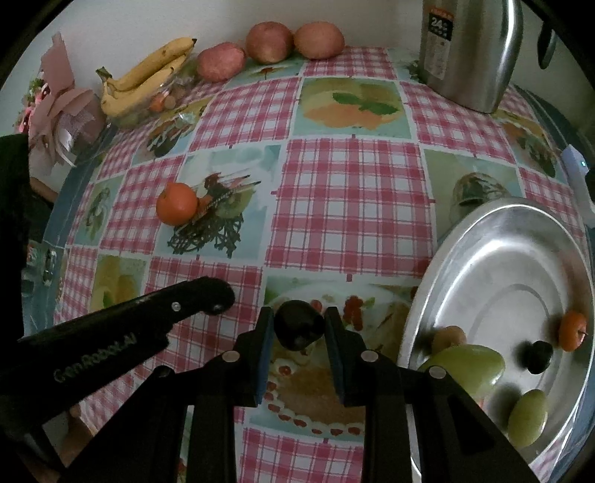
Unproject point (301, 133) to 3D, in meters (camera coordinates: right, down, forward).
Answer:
(0.004, -0.116, 0.195)

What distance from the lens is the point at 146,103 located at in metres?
0.256

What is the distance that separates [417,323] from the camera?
104 millimetres

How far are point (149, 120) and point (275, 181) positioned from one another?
1.048ft

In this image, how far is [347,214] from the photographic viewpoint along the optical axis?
163 mm

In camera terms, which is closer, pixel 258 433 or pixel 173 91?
pixel 258 433

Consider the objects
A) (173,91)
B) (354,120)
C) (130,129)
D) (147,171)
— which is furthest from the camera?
(130,129)

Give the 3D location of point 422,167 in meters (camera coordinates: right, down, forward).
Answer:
(0.107, -0.074, 0.161)

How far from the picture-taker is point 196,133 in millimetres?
232

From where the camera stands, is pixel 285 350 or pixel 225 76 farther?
pixel 225 76

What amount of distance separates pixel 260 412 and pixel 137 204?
0.258m

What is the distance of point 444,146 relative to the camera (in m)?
0.163

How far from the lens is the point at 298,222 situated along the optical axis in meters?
0.170

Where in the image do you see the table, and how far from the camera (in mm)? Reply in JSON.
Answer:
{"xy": [350, 208], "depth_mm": 164}

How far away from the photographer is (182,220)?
18.0 cm

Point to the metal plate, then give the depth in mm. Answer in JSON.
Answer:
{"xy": [483, 260], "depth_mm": 127}

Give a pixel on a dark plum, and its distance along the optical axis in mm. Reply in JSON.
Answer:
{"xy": [298, 325], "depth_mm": 114}

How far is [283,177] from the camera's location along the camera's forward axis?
18.4 centimetres

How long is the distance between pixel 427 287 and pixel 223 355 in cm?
10.5

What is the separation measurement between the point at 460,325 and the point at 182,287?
178mm
